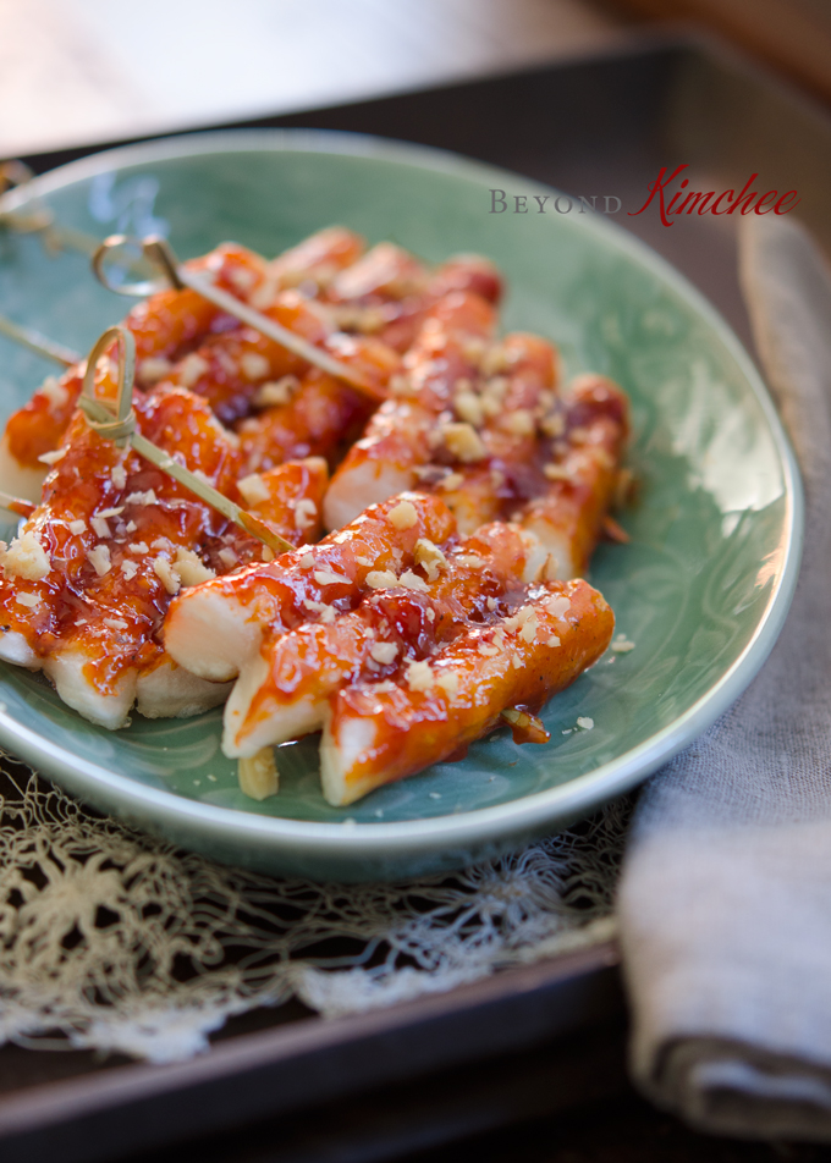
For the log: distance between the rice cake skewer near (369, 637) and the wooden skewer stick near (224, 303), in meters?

0.092 m.

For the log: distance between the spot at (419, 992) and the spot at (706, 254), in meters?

0.232 m.

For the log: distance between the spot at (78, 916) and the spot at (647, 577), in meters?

0.128 m.

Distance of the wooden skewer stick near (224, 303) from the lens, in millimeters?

277 mm.

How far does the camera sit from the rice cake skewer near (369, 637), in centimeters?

22.3 cm.

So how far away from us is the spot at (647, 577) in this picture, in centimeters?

26.9 cm.

